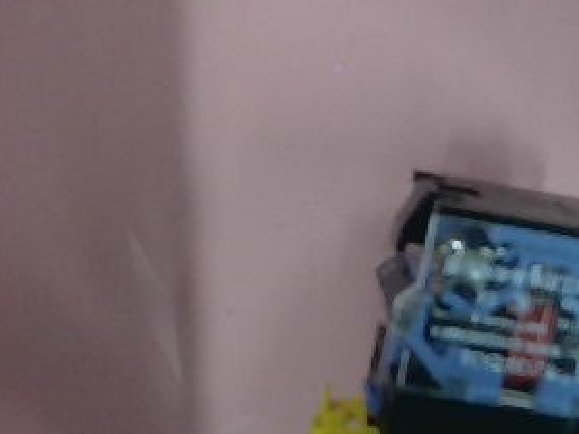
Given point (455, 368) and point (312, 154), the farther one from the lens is point (312, 154).
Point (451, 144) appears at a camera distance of 16.3 cm.
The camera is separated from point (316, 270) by 16.8 cm.
